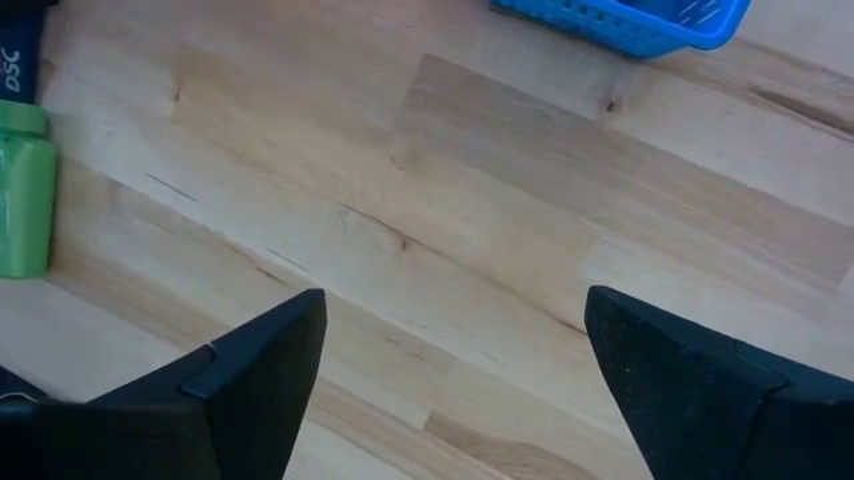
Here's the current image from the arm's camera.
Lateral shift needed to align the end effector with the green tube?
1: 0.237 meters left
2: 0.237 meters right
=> 1
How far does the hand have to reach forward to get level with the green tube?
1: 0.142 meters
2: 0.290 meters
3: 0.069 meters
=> 1
